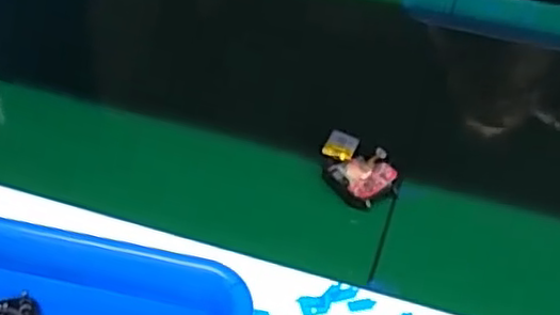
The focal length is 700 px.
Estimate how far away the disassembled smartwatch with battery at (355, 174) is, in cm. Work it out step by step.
Opposite edges: (356, 137), (356, 208)
True span: about 4.6 cm
Span in pixels = 208 - 137 = 71 px
Depth = focal length * true span / span in pixels = 700 * 4.6 / 71 = 45.4 cm
